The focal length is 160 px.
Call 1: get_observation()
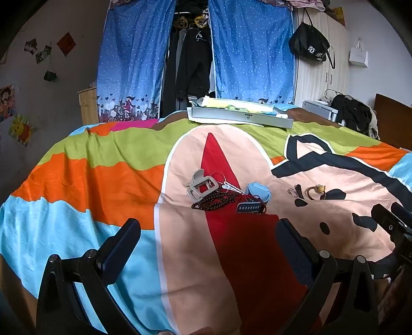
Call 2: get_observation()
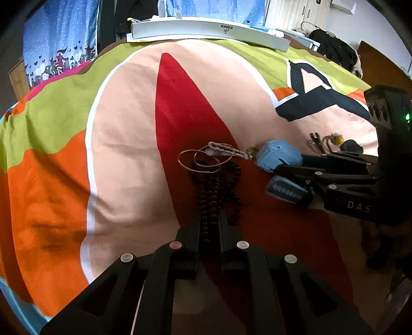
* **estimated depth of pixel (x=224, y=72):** 20.3 centimeters
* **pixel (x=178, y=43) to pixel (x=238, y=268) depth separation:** 13.0 centimeters
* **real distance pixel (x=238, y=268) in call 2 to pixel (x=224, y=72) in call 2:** 24.1 centimeters
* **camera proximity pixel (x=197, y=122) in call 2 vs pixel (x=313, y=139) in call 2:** pixel (x=197, y=122) in call 2
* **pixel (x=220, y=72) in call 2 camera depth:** 20.2 centimeters
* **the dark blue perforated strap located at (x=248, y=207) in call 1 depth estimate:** 25.6 centimeters
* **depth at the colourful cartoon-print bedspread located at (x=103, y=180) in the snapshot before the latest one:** 31.0 centimeters
